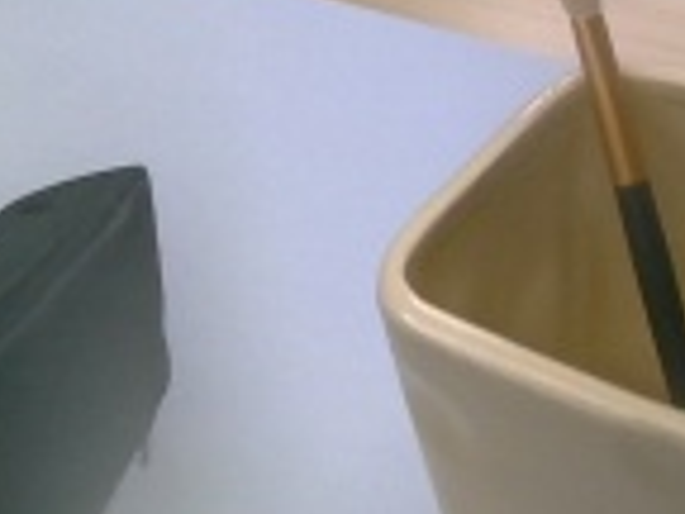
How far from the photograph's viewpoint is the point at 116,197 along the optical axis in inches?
3.53

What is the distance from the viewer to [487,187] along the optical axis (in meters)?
0.197

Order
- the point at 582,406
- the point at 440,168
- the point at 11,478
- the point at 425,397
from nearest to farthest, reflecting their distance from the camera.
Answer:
the point at 11,478 < the point at 582,406 < the point at 425,397 < the point at 440,168

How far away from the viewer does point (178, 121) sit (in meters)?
0.439

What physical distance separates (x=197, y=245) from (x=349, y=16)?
0.496 ft

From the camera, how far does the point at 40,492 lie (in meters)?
0.079

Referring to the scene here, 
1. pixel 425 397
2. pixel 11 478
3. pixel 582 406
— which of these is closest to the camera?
pixel 11 478

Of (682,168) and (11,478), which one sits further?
(682,168)

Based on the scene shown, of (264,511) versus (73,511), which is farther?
(264,511)

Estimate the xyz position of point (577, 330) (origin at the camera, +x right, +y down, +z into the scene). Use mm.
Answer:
(57, 18, 247)

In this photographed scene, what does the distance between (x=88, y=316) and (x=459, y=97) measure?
1.108ft

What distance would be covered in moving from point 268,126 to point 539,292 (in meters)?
0.215

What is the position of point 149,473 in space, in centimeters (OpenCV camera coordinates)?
(-5.1, 5.9, 30.8)

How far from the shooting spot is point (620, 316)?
0.243 m

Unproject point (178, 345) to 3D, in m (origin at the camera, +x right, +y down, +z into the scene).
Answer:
(-0.050, 0.027, 0.343)

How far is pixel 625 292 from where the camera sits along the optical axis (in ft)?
0.779

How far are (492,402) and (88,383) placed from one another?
0.094 metres

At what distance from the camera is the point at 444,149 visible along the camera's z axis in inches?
15.12

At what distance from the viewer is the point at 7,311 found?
75mm

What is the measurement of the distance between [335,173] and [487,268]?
188 millimetres

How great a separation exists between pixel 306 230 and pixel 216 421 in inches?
3.19

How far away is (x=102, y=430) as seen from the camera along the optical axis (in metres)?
0.087

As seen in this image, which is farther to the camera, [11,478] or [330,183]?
[330,183]
